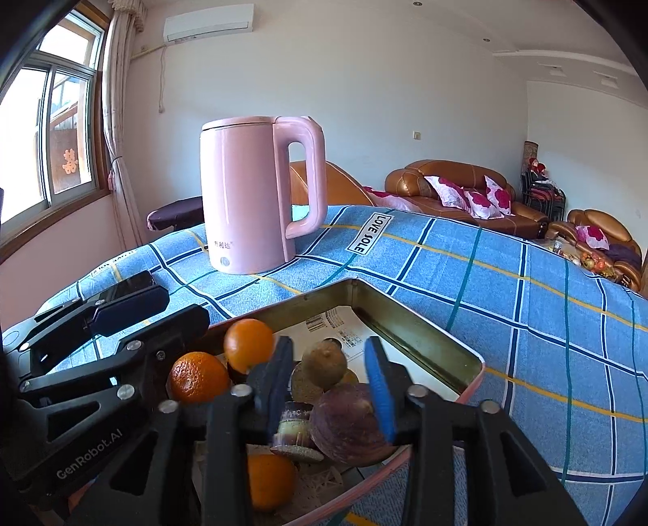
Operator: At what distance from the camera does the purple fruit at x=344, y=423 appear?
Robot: The picture puts the purple fruit at x=344, y=423 at a depth of 96 mm.
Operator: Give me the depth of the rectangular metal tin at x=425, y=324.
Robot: In camera coordinates, the rectangular metal tin at x=425, y=324 has a depth of 178 mm.
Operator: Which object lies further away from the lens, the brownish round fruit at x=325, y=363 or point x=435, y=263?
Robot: Ranking the brownish round fruit at x=325, y=363 and point x=435, y=263 by depth, the farther comes out as point x=435, y=263.
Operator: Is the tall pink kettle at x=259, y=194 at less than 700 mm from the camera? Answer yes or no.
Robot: yes
